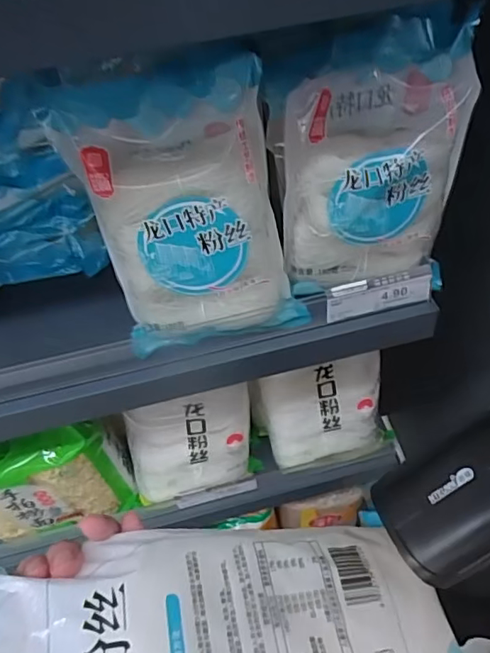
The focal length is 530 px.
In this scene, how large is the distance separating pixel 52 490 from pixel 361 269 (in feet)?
1.351

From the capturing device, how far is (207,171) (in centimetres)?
38.3

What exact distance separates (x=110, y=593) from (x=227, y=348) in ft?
0.862

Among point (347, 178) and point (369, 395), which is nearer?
point (347, 178)

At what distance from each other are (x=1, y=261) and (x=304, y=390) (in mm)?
362

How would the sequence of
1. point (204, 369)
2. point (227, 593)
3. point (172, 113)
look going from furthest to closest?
point (204, 369)
point (172, 113)
point (227, 593)

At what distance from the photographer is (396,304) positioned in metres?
0.488

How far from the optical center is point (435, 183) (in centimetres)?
43.2

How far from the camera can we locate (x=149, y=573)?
0.247 m

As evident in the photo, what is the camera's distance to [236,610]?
24.9cm

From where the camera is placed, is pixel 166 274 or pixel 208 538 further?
pixel 166 274

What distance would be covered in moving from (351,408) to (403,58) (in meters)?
0.403

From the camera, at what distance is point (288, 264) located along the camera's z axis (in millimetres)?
477

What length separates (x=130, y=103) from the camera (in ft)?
1.205

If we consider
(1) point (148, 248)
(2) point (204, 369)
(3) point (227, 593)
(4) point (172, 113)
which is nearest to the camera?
(3) point (227, 593)

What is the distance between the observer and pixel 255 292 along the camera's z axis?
0.455 m

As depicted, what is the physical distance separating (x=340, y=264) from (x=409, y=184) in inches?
3.75

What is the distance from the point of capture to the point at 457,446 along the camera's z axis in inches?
10.99

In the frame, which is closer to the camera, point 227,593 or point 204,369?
point 227,593

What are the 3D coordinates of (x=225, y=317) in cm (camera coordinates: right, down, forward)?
(-1.7, -0.7, 46.4)

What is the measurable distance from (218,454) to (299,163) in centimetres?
38.3

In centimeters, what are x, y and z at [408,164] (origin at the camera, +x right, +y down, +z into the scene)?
(12.6, -12.5, 40.3)

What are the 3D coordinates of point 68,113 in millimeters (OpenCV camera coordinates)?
(-123, -149, 374)
